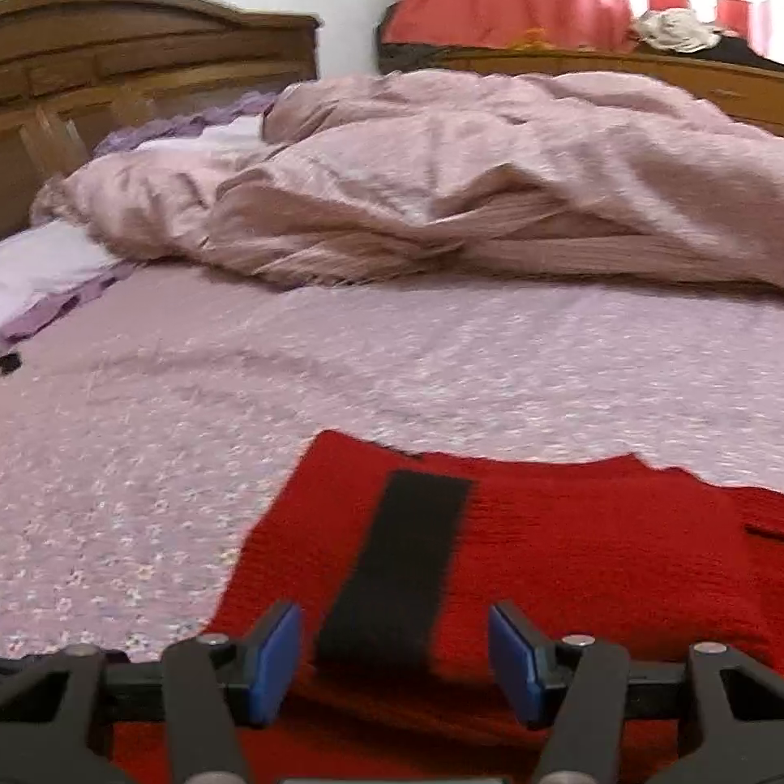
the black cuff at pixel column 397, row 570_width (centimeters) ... 3.7
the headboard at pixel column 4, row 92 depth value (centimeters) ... 93.7
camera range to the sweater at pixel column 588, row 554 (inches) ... 8.2
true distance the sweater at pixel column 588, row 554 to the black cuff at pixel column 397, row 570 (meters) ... 0.071
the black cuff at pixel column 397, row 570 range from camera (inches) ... 8.8
